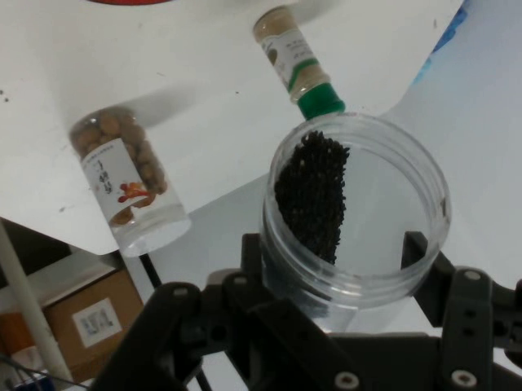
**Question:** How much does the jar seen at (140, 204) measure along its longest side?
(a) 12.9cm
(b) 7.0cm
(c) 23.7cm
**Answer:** (a) 12.9cm

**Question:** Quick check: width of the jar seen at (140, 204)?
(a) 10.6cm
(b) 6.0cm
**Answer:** (b) 6.0cm

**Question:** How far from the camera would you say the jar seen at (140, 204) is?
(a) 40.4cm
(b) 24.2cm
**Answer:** (a) 40.4cm

